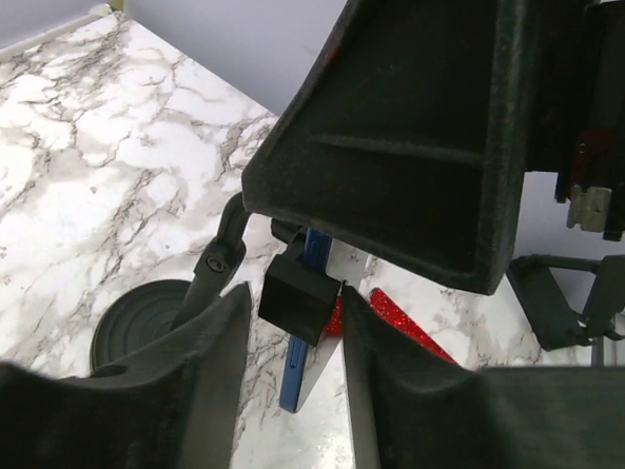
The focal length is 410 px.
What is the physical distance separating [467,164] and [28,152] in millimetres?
409

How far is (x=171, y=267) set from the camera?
356mm

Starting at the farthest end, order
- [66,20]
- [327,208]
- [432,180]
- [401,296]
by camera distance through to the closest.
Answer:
[66,20] > [401,296] > [327,208] > [432,180]

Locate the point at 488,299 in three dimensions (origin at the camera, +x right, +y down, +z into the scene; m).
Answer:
(0.201, 0.075, 0.468)

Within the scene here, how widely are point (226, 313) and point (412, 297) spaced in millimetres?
345

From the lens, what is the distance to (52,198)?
1.150 feet

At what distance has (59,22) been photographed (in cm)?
46.4

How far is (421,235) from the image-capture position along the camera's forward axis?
0.088 meters

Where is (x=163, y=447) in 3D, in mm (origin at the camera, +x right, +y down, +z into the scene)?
(-23, 33, 63)

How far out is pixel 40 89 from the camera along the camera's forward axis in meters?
0.407

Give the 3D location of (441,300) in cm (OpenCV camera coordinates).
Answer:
(13.9, 7.2, 44.2)

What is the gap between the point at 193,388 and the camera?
0.078 metres

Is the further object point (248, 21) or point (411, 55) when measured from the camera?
point (248, 21)

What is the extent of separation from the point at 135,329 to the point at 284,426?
0.446 feet

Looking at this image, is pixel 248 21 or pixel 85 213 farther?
pixel 248 21

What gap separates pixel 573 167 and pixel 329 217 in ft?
0.200

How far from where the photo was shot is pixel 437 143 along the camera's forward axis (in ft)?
0.260

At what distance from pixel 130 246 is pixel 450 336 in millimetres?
321

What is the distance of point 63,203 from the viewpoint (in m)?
0.352

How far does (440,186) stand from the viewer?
3.26 inches

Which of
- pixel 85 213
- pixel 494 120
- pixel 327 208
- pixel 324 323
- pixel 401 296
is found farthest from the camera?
pixel 401 296

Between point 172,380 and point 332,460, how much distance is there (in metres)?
0.293
